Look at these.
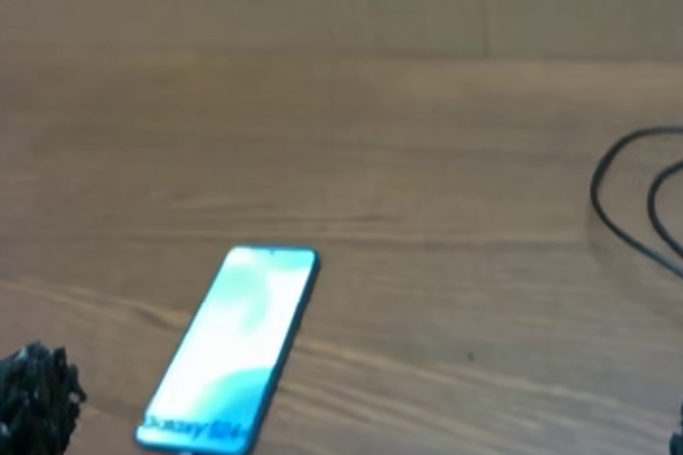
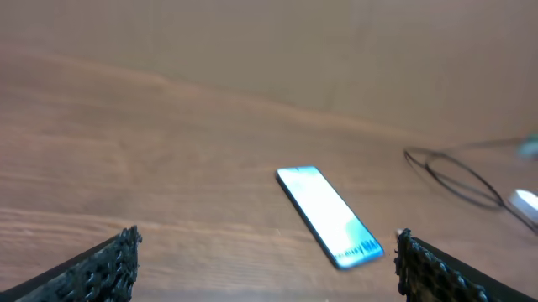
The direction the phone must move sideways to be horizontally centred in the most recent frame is left.
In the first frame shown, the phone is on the left.
